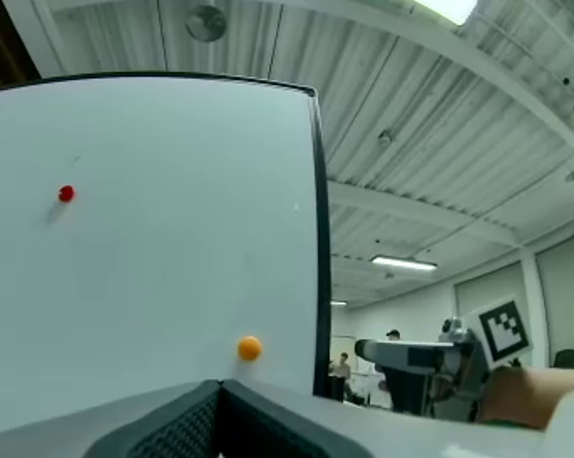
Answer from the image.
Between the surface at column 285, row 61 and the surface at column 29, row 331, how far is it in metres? 1.910 m.
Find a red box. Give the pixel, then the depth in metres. No red box in view, so I can't say.
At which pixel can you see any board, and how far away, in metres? column 106, row 269, 0.274 m
